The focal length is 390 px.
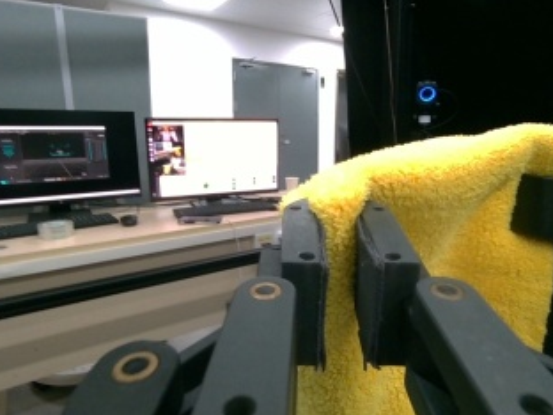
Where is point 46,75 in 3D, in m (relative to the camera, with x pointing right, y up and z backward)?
(-0.953, 0.550, -1.640)

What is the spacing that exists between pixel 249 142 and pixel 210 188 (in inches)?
11.16

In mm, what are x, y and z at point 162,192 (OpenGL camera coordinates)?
(-493, 65, -1694)

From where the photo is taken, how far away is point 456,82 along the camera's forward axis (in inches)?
52.99

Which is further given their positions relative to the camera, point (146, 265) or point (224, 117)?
point (224, 117)

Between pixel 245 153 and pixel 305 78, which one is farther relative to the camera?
pixel 305 78

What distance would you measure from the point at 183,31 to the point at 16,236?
11.971 ft

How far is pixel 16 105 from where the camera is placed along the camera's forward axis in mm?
1615

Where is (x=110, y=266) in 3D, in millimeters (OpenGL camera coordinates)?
(-533, -192, -1264)

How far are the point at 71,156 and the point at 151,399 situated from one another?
5.565ft

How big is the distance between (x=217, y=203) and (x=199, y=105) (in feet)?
10.071

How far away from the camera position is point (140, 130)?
70.71 inches

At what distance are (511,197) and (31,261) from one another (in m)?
1.281

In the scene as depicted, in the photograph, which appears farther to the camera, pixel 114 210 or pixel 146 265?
pixel 114 210

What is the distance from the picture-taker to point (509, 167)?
0.466 ft

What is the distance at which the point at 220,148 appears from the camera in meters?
1.770

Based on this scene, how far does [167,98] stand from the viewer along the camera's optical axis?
433.3 centimetres

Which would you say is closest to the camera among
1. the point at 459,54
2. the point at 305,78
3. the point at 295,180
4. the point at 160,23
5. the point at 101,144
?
the point at 459,54

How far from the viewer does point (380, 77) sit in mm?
1399

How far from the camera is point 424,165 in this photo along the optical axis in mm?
126

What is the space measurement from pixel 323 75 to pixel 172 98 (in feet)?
7.424

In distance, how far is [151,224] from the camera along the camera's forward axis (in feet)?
4.859

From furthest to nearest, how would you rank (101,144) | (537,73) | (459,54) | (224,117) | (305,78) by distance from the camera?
(305,78)
(224,117)
(101,144)
(459,54)
(537,73)
